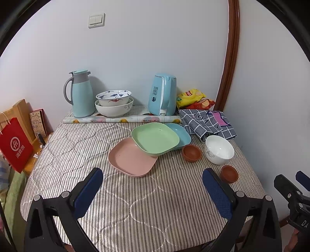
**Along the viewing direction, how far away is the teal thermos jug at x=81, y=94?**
48 centimetres

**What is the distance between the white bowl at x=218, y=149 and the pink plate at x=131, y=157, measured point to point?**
33 centimetres

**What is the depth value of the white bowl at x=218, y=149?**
42 centimetres

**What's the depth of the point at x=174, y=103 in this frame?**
59 centimetres

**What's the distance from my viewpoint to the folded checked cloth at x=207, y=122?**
53 centimetres

